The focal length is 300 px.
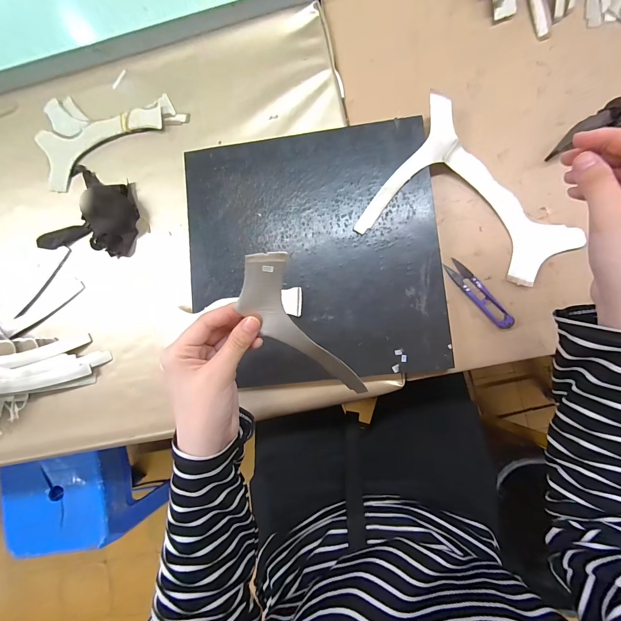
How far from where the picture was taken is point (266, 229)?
36.1 cm

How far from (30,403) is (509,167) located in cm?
68.9

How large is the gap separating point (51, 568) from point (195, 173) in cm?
153.2

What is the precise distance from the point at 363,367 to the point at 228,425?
162mm

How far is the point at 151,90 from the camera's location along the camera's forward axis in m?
0.404

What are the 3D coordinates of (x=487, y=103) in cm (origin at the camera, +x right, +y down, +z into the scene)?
(22.3, -26.1, 37.5)

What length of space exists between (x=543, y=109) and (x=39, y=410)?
2.486 feet

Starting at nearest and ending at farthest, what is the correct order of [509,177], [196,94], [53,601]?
[509,177], [196,94], [53,601]

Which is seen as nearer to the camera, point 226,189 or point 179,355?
point 179,355

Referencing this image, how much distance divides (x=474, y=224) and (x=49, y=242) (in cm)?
55.2

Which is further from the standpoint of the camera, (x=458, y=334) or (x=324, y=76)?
(x=324, y=76)

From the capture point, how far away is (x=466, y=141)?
375mm

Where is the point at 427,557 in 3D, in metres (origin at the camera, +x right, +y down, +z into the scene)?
(0.122, 0.257, 0.311)

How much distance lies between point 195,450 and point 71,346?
10.96 inches

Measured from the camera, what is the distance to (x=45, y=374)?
0.382 metres

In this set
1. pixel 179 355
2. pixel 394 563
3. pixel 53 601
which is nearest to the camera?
pixel 179 355

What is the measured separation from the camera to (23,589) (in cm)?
108.3

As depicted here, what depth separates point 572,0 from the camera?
0.363 metres

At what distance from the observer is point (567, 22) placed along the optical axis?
0.369 m

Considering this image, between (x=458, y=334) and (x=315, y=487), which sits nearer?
(x=458, y=334)

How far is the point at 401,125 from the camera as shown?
14.09 inches

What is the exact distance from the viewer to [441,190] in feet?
1.211

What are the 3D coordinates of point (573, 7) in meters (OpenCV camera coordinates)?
(0.323, -0.372, 0.366)
